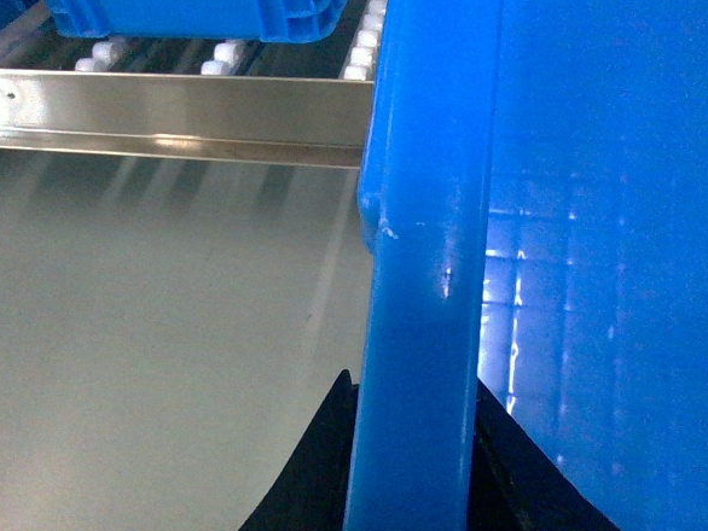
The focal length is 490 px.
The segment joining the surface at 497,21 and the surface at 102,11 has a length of 602 millimeters.
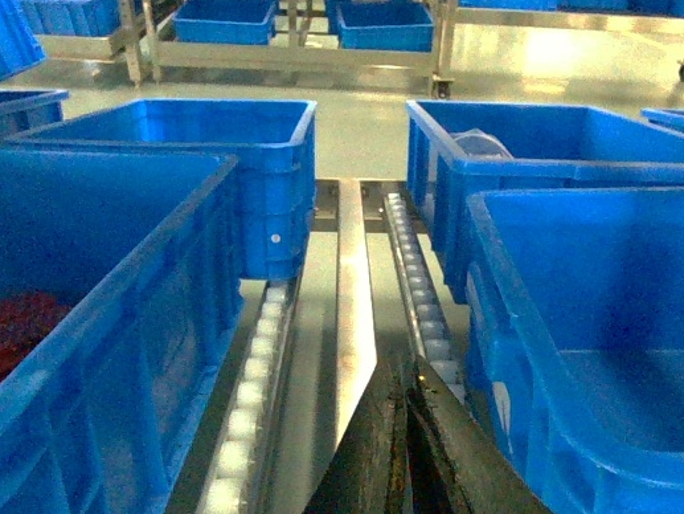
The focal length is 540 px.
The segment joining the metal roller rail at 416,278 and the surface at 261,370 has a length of 258 millimeters.
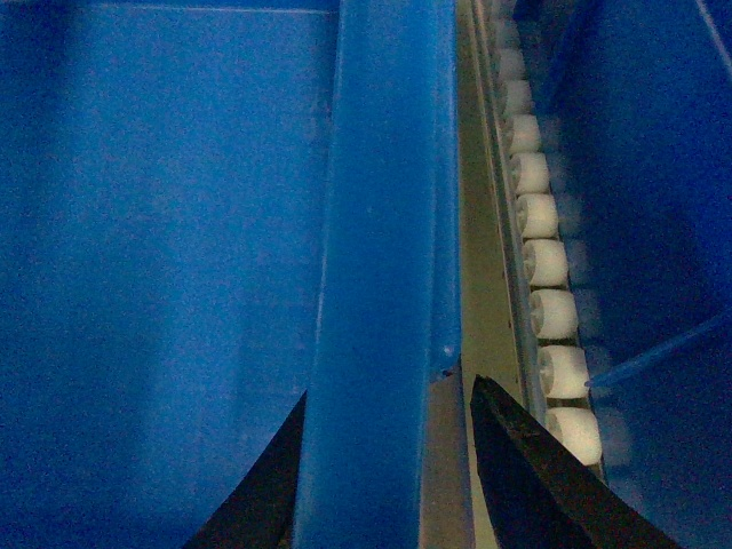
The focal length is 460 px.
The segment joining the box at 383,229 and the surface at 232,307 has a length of 165 millimeters.
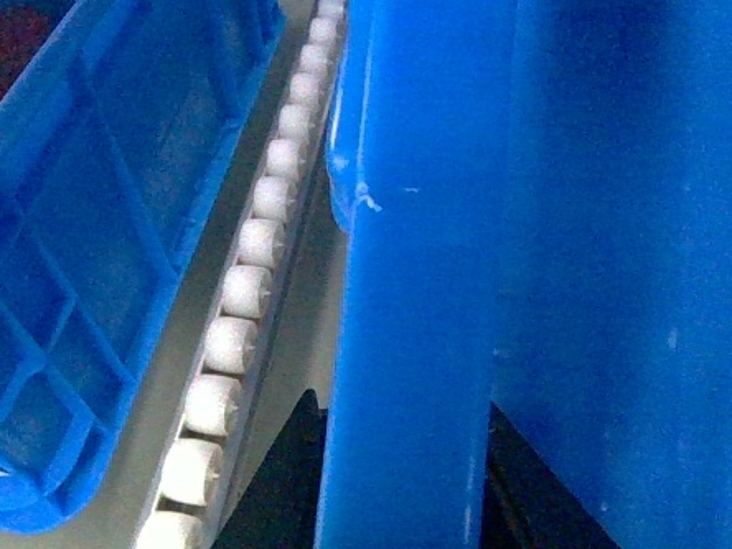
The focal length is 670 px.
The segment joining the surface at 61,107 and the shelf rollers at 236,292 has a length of 157 millimeters.
